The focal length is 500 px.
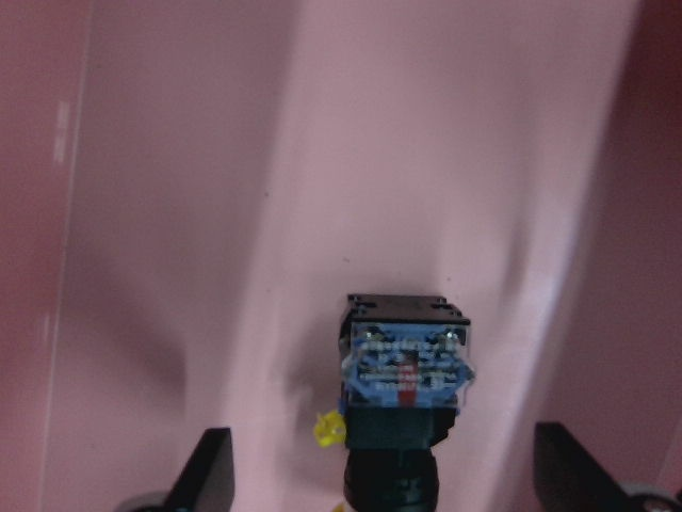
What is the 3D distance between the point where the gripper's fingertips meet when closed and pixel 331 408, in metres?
0.02

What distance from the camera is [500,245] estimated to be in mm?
160

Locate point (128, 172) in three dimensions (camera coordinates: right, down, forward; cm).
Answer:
(-6.5, -2.6, 15.0)

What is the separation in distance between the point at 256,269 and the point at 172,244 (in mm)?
27

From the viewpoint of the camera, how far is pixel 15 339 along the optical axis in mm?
143

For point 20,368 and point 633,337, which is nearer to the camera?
point 20,368

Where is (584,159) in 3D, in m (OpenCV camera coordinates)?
(0.076, -0.031, 0.156)

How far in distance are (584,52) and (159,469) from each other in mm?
193

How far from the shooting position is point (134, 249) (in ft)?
0.51

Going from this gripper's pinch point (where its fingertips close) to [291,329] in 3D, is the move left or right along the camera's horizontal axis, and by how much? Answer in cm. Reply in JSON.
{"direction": "left", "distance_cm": 2.9}

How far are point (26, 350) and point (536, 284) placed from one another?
0.16 m

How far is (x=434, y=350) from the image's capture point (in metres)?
0.14

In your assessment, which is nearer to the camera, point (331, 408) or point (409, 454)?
point (409, 454)

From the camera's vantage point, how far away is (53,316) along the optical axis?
6.15 inches

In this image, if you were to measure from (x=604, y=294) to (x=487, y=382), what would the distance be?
0.05 metres

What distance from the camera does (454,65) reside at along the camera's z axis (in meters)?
0.15

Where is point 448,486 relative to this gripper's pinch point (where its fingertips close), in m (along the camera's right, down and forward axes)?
(0.026, 0.024, 0.017)

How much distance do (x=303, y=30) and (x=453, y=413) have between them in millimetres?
119

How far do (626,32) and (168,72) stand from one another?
0.451 feet

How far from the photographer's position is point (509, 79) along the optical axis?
0.492ft

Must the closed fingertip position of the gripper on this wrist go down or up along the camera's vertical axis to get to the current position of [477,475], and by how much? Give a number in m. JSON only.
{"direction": "down", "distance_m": 0.020}

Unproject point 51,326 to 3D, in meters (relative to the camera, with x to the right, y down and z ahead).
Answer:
(-0.092, 0.022, 0.157)

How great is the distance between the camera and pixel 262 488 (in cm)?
17.4

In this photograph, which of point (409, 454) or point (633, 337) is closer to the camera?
point (409, 454)

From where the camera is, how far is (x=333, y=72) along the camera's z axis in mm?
147
